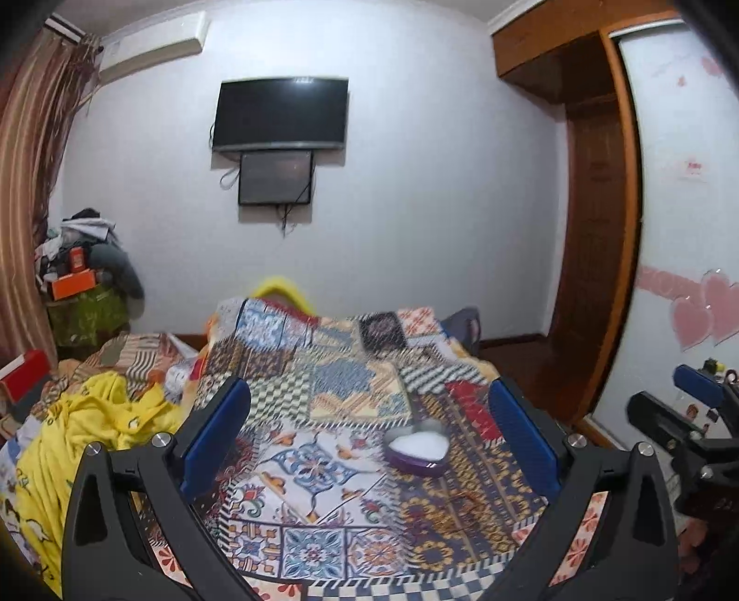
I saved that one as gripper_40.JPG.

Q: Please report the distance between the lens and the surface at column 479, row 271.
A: About 1.83 metres.
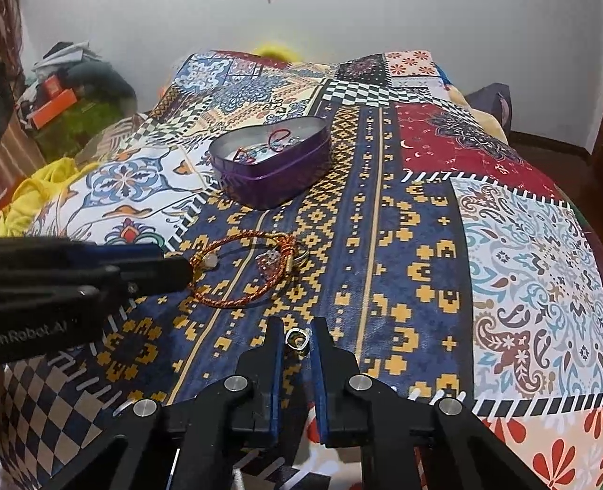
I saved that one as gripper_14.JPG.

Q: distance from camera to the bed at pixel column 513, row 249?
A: About 0.13 metres.
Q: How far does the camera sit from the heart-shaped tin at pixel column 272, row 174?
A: About 0.18 metres.
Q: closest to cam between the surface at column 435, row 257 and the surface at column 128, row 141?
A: The surface at column 435, row 257.
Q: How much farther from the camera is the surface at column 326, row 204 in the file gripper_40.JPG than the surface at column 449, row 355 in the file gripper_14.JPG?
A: 1.39 metres.
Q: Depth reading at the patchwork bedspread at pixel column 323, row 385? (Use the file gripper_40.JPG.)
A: About 0.51 metres.
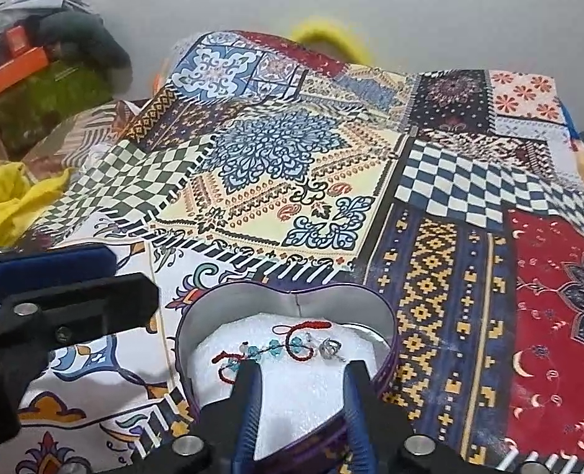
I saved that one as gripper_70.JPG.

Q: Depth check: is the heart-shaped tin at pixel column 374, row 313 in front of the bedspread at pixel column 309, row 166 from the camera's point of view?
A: Yes.
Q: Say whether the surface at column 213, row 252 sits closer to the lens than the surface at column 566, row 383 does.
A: No.
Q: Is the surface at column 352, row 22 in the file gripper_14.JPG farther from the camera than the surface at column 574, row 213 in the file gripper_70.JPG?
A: Yes.
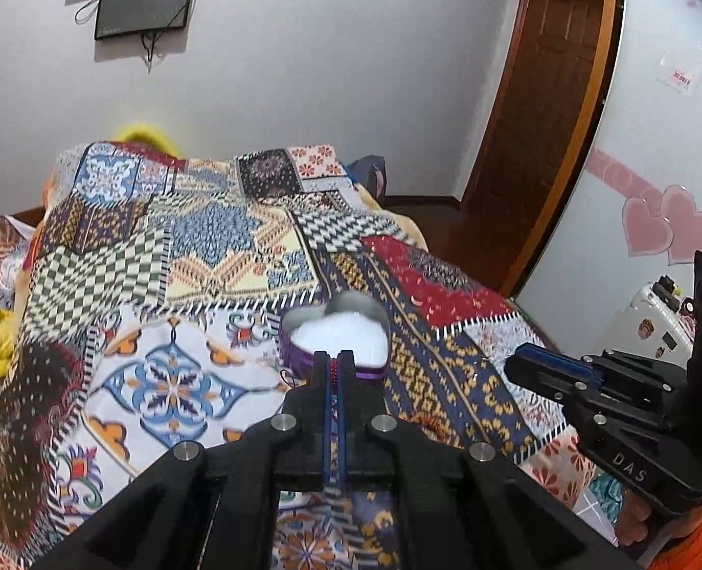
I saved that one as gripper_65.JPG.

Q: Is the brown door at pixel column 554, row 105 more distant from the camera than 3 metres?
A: No.
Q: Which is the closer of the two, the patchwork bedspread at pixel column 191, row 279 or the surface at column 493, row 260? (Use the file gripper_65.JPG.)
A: The patchwork bedspread at pixel column 191, row 279.
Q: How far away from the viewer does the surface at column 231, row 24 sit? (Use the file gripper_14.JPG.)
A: About 1.14 metres.
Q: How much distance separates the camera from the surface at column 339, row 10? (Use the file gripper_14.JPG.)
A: About 1.05 metres.
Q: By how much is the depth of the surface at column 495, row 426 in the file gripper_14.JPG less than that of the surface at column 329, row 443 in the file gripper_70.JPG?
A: 0.04 metres.
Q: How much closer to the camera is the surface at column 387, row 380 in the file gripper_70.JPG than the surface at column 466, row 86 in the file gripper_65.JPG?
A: 1.50 metres.
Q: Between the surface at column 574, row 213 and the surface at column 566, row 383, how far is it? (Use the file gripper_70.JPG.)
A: About 0.22 metres.
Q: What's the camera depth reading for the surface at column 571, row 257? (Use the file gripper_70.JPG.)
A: About 0.21 metres.
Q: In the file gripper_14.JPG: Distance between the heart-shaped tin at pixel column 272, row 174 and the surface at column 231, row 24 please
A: About 1.48 metres.
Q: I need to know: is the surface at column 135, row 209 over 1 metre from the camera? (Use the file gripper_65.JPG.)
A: No.
